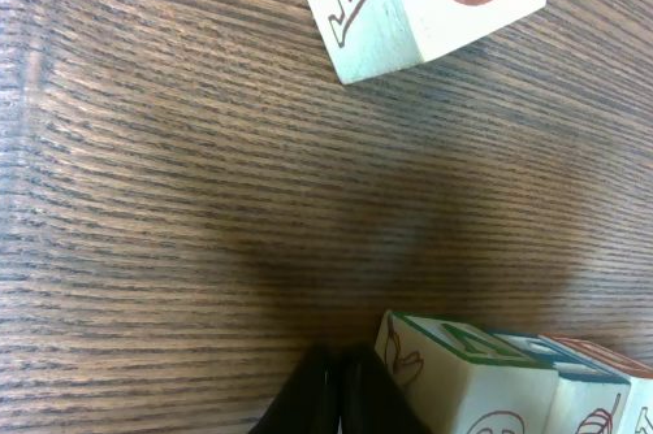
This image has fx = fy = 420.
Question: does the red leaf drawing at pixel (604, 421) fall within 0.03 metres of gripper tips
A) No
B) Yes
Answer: A)

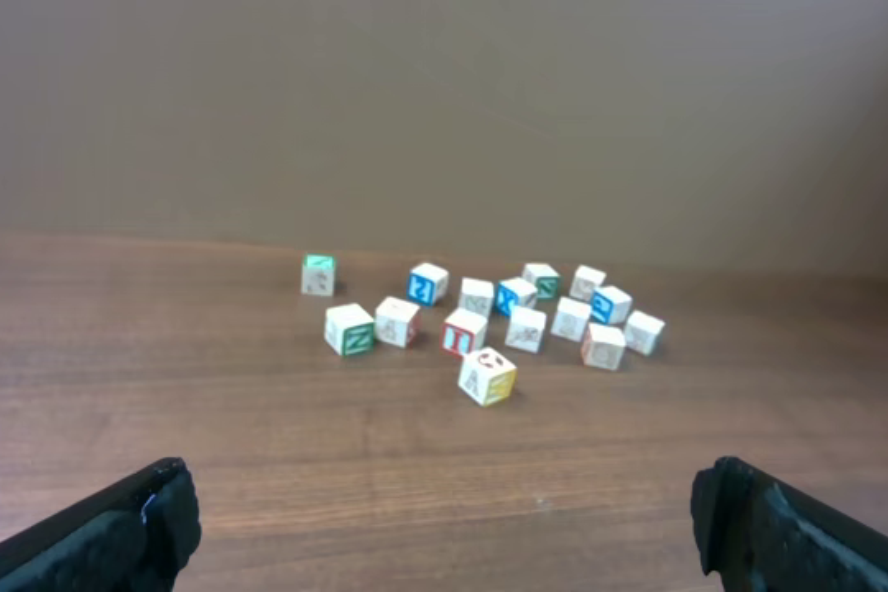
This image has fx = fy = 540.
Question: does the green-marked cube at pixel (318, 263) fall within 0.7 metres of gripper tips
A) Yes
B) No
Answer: A)

